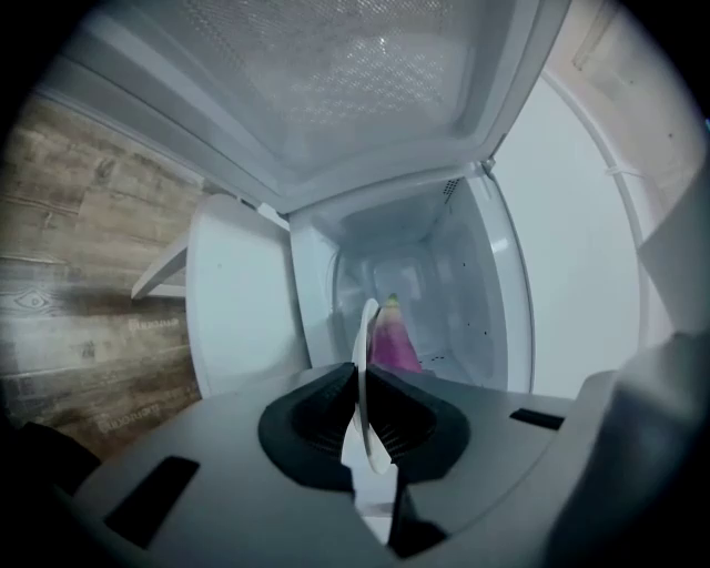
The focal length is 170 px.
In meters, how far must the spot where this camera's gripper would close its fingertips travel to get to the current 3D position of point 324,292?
0.092

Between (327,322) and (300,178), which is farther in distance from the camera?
(327,322)

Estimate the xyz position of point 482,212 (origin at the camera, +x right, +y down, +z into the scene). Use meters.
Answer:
(0.126, -0.071, 0.138)

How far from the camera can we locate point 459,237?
20.6cm

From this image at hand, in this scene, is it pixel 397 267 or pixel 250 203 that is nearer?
pixel 250 203

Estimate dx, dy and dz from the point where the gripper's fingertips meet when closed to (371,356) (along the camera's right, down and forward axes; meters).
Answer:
(0.003, 0.001, 0.007)

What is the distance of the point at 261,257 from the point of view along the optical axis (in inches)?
5.27

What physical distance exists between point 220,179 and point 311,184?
73 millimetres

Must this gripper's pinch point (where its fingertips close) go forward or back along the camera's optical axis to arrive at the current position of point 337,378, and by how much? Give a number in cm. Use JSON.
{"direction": "back", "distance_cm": 2.8}

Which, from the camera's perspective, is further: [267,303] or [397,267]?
[397,267]

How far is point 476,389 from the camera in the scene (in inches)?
2.28

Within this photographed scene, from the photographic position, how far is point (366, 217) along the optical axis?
0.211 m

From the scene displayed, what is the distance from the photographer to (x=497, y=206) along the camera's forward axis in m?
0.131

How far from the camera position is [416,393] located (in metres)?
0.063

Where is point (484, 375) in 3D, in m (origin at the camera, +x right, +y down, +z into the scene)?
(0.176, 0.128, 0.179)

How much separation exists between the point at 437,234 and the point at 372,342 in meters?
0.270

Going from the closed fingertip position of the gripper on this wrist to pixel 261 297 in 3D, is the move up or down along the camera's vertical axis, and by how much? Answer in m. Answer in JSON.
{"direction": "up", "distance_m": 0.041}

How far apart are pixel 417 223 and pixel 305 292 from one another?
215 millimetres

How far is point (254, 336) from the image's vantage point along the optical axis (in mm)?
110

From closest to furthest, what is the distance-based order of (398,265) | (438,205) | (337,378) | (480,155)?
(337,378) → (480,155) → (438,205) → (398,265)

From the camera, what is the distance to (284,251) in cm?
16.9

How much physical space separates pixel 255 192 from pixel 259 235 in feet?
0.124

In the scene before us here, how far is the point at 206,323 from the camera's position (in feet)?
0.258

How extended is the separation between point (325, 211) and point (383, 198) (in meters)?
0.064

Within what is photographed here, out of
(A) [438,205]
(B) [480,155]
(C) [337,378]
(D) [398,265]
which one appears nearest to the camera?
(C) [337,378]

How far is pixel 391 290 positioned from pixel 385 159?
323 mm

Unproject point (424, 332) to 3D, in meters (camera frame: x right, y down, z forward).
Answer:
(0.168, 0.123, 0.386)
